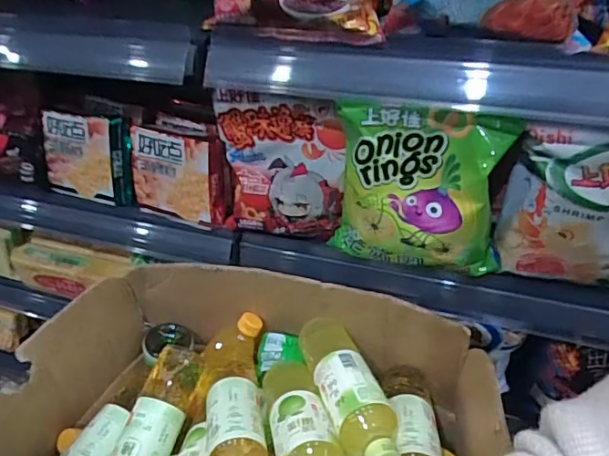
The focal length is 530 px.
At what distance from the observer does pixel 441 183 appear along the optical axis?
19.90 inches

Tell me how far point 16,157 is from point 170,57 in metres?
0.36

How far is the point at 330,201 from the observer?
0.59 meters

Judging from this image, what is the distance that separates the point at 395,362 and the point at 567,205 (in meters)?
0.28

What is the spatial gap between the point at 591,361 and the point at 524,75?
0.35m

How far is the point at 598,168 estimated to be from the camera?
0.46 m

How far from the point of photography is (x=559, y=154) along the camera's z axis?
468mm

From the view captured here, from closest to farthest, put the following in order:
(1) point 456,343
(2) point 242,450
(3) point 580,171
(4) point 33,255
(3) point 580,171, (2) point 242,450, (1) point 456,343, (4) point 33,255

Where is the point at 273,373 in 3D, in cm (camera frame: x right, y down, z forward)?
(-3.6, 16.7, 60.3)

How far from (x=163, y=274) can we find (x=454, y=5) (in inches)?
18.06

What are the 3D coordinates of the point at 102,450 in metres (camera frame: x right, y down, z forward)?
(-0.228, 0.251, 0.593)

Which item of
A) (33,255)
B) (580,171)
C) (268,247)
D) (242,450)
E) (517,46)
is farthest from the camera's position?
(33,255)

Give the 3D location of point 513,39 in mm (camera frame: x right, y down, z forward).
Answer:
(167, -150, 420)

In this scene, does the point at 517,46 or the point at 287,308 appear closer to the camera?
the point at 517,46

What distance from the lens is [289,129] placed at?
56.0 cm

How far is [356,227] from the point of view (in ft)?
1.83

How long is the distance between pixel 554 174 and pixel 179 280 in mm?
453

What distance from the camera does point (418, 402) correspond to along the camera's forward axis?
572mm

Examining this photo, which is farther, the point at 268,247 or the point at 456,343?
the point at 268,247

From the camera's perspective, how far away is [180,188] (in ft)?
2.19

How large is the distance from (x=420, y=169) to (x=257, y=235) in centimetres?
24.2

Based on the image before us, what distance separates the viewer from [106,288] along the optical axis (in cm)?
66.3
